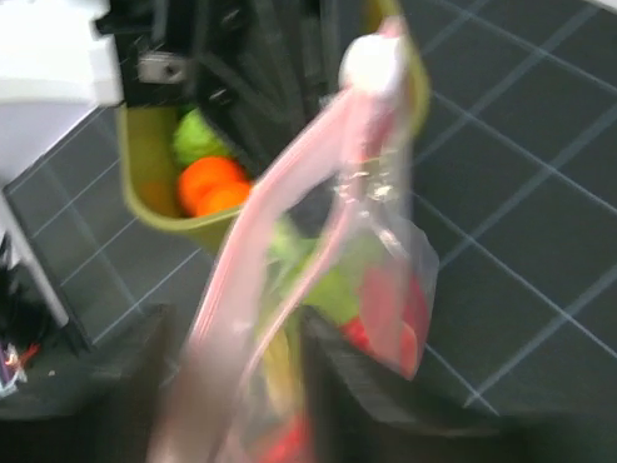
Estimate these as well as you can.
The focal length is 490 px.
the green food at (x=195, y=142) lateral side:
Left.
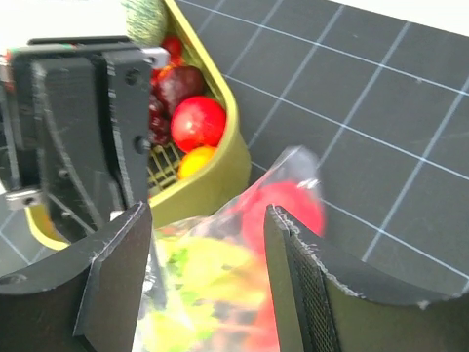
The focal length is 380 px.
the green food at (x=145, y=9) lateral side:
Left.
